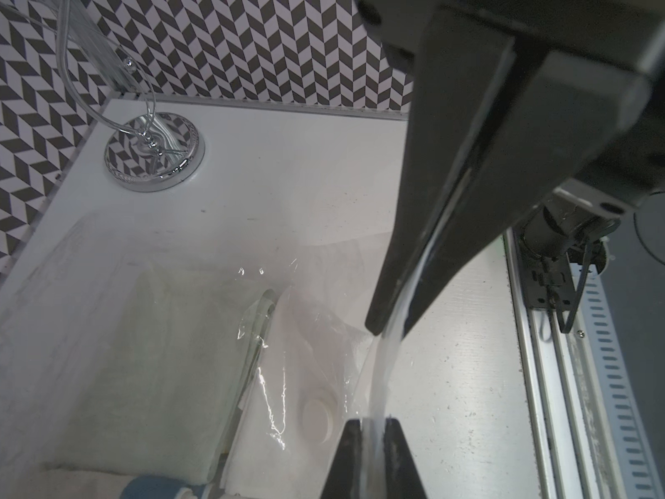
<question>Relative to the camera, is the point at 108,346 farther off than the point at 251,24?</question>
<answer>No.</answer>
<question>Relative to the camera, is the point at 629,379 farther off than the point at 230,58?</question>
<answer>No.</answer>
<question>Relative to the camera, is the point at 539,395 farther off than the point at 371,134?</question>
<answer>No.</answer>
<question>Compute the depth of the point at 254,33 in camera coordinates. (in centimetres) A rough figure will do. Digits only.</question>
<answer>49</answer>
